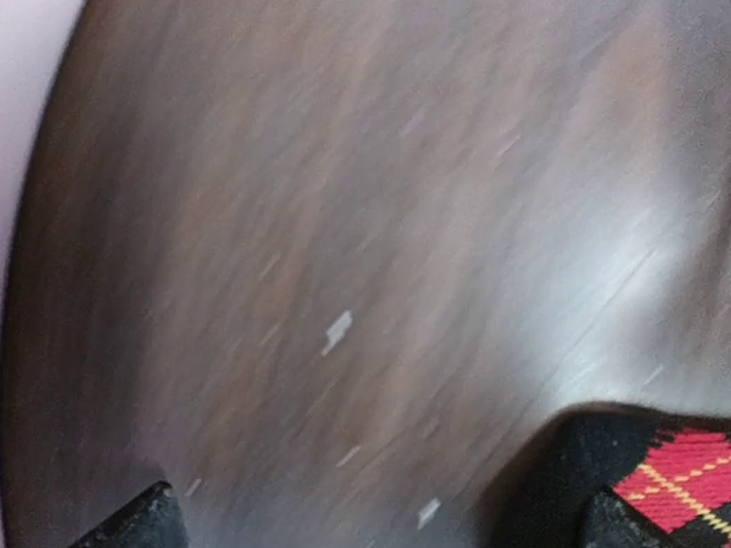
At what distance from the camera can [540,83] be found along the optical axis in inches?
3.33

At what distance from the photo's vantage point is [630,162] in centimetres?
8.5

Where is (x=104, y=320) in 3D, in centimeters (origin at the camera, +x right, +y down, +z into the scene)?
(-6.1, 1.1, 9.7)

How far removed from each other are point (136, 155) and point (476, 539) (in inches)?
4.61

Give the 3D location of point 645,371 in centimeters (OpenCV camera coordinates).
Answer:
(6.2, 2.1, 8.9)

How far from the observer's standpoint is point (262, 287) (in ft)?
0.30

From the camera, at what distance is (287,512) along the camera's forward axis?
9.8 centimetres

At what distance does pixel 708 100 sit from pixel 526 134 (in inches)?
1.87

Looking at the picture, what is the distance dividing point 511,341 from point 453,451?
2.7 centimetres

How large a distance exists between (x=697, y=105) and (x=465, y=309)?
0.233ft

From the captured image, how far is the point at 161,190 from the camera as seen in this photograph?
0.304 feet

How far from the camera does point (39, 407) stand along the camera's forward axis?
0.10 m

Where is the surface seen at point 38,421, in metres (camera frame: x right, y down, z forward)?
(-0.090, 0.040, 0.102)

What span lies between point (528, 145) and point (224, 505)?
10.5cm

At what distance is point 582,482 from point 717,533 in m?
0.05

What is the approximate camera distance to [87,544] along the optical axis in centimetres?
6.3

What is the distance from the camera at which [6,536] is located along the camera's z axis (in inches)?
4.30

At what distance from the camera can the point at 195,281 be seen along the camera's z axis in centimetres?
9.4
